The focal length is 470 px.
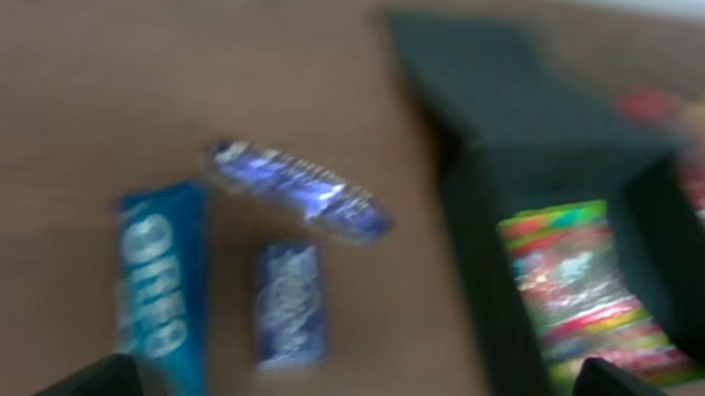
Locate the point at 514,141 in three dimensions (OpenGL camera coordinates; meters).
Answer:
(0.117, 0.041, -0.342)

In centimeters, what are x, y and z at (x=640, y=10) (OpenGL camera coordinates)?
(38.9, 25.2, -63.8)

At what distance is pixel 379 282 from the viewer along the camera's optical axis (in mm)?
348

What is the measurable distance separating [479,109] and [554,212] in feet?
0.38

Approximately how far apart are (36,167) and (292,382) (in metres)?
0.23

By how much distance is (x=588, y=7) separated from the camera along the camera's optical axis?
1.997 feet

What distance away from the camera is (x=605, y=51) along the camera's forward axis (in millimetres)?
570

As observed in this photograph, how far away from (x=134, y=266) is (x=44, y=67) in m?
0.20

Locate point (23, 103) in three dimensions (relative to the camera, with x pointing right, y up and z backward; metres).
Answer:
(-0.242, 0.070, -0.347)

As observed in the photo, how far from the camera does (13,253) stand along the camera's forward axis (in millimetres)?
295

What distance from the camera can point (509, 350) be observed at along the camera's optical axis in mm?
303

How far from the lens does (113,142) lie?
35.0 cm

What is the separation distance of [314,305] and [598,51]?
1.579 feet

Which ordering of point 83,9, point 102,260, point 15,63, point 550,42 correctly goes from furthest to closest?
point 550,42 → point 83,9 → point 15,63 → point 102,260

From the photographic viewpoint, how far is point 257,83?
41.2 centimetres

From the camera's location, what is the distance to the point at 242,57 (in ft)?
1.39

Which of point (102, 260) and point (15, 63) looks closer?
point (102, 260)

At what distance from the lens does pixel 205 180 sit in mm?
353

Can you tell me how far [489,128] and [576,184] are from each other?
142 mm

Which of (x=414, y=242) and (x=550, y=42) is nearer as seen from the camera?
(x=414, y=242)

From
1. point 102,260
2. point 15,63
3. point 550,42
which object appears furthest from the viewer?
point 550,42

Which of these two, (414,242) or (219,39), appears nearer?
(414,242)

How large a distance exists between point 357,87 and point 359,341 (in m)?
0.23
